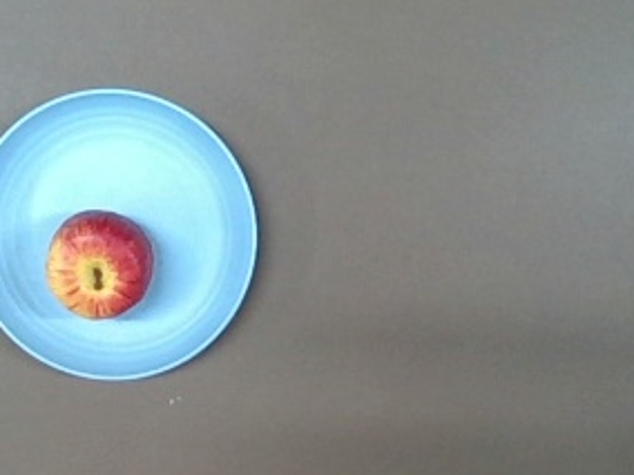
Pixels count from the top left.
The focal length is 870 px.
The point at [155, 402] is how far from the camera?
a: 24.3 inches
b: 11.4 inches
a: 24.3 inches
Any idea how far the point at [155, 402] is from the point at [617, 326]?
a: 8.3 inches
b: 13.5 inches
b: 13.5 inches
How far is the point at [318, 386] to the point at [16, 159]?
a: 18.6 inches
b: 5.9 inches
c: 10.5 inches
c: 10.5 inches
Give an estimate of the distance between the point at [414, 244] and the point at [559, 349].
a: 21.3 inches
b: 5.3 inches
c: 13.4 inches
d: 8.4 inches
b: 5.3 inches
